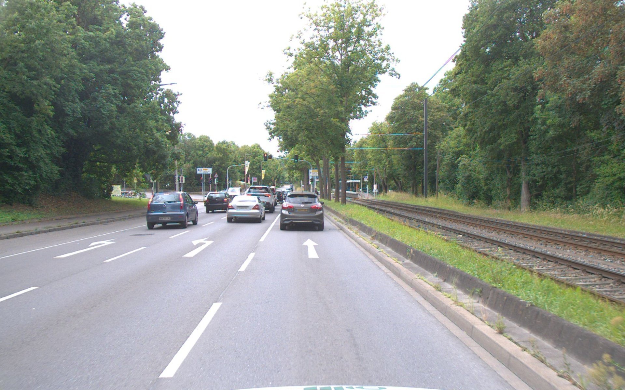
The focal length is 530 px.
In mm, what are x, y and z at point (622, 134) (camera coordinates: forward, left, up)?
(23142, -13407, 2429)

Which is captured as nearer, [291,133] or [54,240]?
[54,240]

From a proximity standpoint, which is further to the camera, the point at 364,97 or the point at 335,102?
the point at 364,97

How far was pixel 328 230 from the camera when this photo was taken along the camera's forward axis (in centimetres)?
2134

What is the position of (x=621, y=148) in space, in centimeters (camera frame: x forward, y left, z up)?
(2357, -1364, 185)

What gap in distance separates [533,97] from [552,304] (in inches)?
1082

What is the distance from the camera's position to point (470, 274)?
7623mm

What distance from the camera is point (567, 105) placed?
26349mm

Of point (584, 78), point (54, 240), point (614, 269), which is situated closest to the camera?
point (614, 269)

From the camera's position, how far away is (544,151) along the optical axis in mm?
31477

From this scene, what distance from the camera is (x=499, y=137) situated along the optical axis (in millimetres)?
37698

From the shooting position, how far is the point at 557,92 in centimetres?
2490

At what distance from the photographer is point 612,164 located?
24218 mm

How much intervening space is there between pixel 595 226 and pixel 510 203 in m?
16.8

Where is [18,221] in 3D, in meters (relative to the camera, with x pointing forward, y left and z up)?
(23.90, 13.59, -1.28)

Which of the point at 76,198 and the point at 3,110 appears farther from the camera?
the point at 76,198

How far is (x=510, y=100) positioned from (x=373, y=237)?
1849 cm

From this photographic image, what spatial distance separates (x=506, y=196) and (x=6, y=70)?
31888mm

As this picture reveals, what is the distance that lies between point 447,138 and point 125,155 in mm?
33856

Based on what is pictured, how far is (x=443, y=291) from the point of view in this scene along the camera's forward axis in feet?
25.1

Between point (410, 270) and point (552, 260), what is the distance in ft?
18.2

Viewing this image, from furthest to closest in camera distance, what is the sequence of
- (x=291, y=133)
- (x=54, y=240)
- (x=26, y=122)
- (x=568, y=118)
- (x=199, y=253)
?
(x=291, y=133), (x=568, y=118), (x=26, y=122), (x=54, y=240), (x=199, y=253)

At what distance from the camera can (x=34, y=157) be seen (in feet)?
83.7
